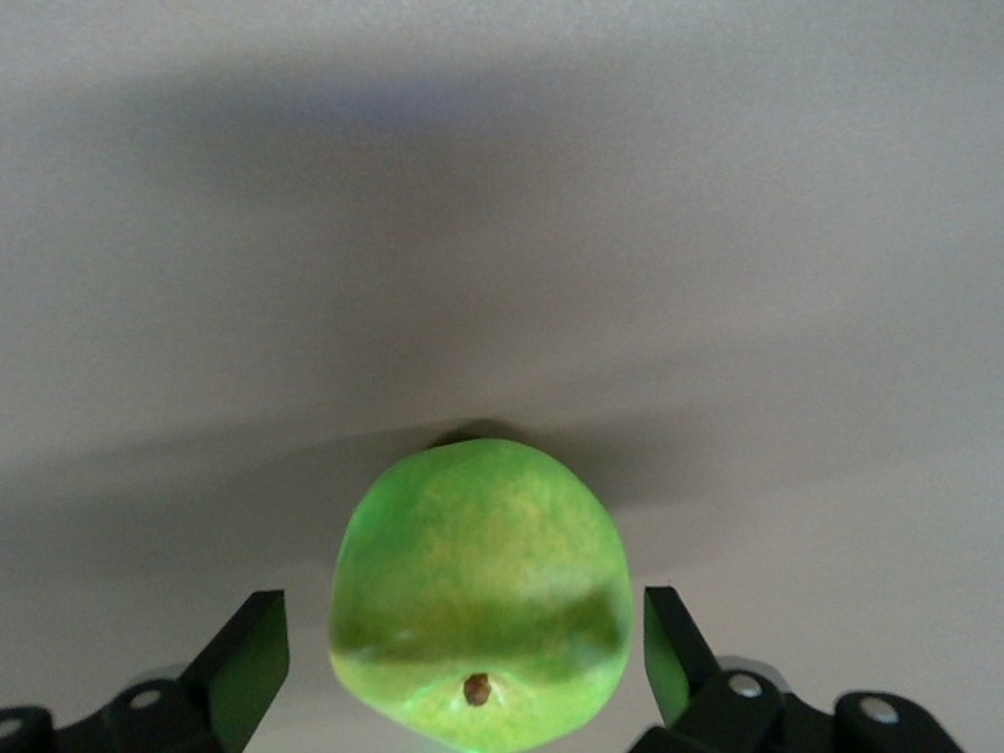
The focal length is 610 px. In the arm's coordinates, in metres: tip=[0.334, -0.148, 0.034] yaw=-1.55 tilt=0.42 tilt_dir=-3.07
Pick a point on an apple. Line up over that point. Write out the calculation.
Apple: at (482, 611)
Where the gripper would land: (465, 599)
Gap right in the picture: about 0.004 m
Gap up in the picture: about 0.022 m
Picture right, in the arm's axes = (cos(yaw), sin(yaw)) = (cos(-1.55), sin(-1.55)) = (0.021, -1.000)
Picture up, in the arm's axes = (-sin(yaw), cos(yaw)) = (1.000, 0.021)
Move = gap right * picture right + gap up * picture up = 0.004 * (0.021, -1.000) + 0.022 * (1.000, 0.021) = (0.022, -0.004) m
Goal = tip + move = (0.334, -0.148) + (0.022, -0.004) = (0.356, -0.152) m
Length of the move = sqrt(0.022^2 + (-0.004)^2) = 0.022 m
Lined up before the move (within 0.02 m)? 0.022 >= 0.02, so no
